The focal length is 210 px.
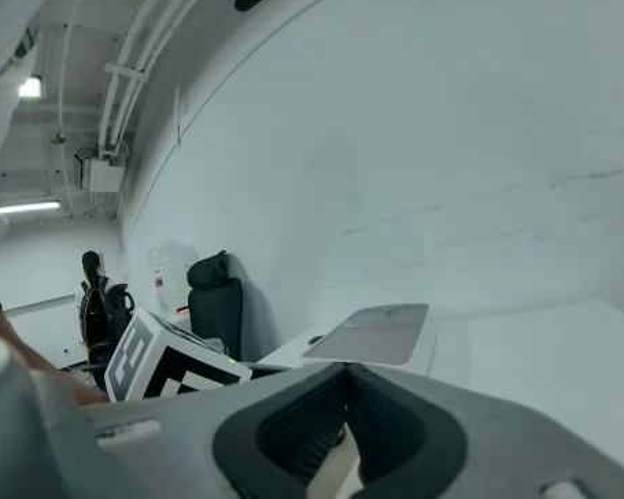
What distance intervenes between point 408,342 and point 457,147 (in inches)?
19.52

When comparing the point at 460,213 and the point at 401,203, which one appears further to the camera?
the point at 401,203

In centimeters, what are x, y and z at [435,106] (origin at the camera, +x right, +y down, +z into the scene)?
(32.4, -40.6, 44.4)

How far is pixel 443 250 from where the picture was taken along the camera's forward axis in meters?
0.478

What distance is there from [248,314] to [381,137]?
0.981 meters

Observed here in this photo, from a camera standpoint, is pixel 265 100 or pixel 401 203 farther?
pixel 265 100

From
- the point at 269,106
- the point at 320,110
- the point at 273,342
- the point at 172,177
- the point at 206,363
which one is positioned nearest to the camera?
the point at 206,363

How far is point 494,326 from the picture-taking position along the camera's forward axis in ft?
1.145

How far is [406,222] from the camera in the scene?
0.534 m

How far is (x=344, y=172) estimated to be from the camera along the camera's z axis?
636mm

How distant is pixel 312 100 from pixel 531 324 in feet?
3.141

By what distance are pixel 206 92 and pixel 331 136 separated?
1.134 m

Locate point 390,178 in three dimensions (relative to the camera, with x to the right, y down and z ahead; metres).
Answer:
(0.220, -0.207, 0.550)

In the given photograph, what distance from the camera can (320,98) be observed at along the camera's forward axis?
66.2 centimetres

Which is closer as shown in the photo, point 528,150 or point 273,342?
point 528,150

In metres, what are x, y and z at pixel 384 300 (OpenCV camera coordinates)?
(0.221, 0.159, 0.596)

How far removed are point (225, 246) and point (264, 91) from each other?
778 mm

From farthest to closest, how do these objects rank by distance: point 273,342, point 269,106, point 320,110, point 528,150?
1. point 273,342
2. point 269,106
3. point 320,110
4. point 528,150

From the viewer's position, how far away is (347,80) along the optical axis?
59.2cm

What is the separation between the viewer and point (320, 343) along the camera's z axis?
15.24 inches

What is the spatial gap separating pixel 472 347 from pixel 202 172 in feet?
4.889

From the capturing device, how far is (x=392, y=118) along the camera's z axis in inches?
20.57

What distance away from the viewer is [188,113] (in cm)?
132.7
